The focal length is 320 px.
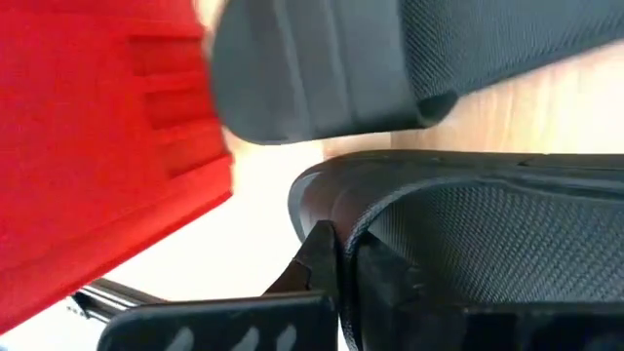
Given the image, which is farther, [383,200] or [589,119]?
[589,119]

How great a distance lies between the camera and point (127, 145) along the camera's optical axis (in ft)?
0.574

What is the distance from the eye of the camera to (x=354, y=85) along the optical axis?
159 millimetres

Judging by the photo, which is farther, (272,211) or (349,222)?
(272,211)

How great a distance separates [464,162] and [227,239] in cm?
21.5

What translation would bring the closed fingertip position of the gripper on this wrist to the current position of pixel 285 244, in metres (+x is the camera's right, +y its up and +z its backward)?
(-0.034, -0.034, -0.148)

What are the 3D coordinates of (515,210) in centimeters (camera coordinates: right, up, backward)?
(8.7, -1.3, -13.5)

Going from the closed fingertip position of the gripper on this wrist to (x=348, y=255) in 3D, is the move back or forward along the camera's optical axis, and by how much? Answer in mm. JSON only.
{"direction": "back", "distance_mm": 26}

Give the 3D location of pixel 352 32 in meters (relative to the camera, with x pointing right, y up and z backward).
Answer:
(0.018, 0.070, -0.151)

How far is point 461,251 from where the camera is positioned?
14.5 cm

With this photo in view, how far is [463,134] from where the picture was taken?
17.0 centimetres

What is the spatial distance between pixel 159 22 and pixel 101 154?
91mm

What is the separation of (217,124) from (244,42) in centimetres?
6.9

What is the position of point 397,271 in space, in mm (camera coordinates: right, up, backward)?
(18, -20, -69)

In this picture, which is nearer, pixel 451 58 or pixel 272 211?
pixel 451 58

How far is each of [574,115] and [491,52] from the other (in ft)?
0.166

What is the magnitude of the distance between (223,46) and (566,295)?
230mm

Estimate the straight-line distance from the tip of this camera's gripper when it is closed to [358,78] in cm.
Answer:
8.4

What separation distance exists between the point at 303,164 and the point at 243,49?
0.085m

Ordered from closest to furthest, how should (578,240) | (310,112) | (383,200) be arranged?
(383,200)
(578,240)
(310,112)

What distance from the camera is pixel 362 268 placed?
7.9 cm

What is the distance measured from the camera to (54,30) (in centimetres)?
14.1

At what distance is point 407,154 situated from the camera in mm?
176

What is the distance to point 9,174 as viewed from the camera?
12.8cm

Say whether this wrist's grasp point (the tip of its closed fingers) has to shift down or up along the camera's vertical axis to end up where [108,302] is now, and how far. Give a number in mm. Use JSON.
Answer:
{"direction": "down", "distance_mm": 170}

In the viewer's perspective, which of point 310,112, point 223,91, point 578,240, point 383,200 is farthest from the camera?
point 223,91

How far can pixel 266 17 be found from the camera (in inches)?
7.12
